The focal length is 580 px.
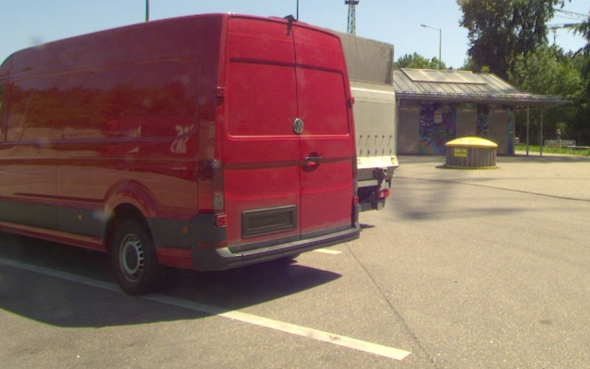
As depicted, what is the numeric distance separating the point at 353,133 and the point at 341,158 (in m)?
0.36

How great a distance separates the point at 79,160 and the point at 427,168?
52.0ft

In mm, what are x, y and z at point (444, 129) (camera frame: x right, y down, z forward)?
(7558, -2604, 28698)

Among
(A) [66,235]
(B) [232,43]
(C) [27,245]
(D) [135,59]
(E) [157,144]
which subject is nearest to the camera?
(B) [232,43]

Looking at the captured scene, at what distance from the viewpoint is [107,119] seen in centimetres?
616

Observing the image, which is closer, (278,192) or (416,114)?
(278,192)

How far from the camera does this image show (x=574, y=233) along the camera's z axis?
8.32 meters

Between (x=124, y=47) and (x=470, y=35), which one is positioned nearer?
(x=124, y=47)

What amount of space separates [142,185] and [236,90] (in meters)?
1.29

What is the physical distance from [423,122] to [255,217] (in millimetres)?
24553

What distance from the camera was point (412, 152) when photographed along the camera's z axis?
93.6 ft

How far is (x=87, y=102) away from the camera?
6.48 metres

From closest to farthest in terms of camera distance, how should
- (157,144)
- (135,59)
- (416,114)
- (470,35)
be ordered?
(157,144)
(135,59)
(416,114)
(470,35)

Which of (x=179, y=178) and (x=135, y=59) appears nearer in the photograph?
(x=179, y=178)

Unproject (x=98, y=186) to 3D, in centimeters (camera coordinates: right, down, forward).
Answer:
(-190, 0, 621)

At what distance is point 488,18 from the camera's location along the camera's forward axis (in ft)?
194

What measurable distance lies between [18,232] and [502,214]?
7.53m

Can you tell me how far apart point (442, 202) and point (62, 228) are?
25.8 ft

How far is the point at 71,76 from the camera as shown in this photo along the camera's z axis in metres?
6.83

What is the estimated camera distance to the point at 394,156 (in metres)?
9.42

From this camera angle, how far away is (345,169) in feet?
19.9

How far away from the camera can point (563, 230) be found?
27.7ft

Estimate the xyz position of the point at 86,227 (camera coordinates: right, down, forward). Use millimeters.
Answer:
(-2060, 403, 6417)
